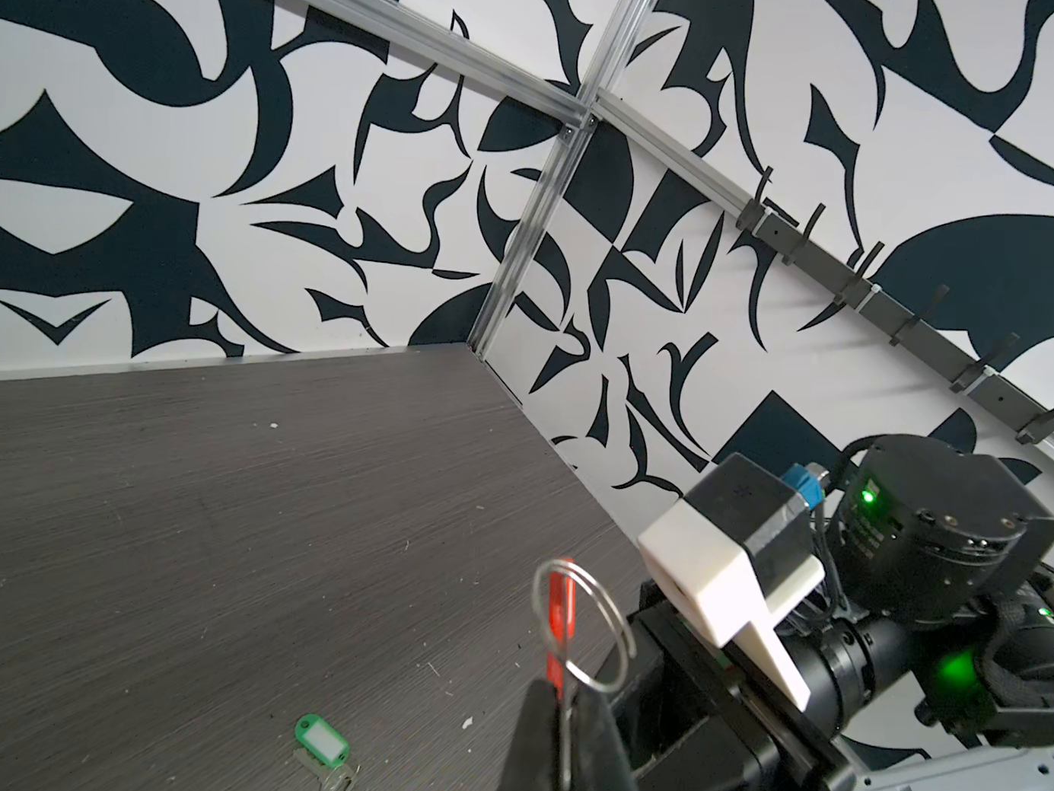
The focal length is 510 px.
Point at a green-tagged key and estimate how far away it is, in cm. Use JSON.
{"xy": [321, 752], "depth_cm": 40.6}
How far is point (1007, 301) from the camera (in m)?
0.54
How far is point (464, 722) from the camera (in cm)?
48.2
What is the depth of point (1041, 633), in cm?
23.3
